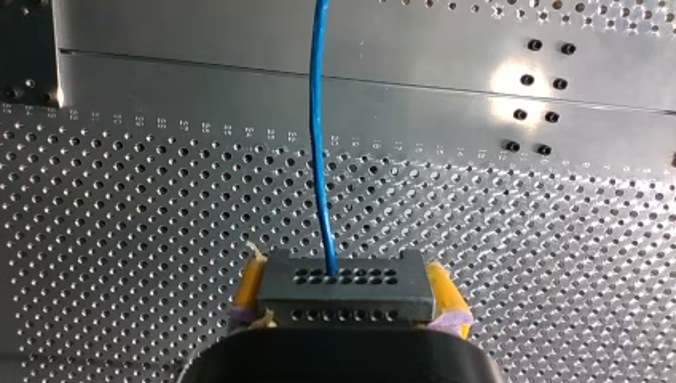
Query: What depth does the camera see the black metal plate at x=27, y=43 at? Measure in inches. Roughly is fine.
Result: 16 inches
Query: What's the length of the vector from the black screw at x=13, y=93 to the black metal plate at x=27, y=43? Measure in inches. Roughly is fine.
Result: 2 inches
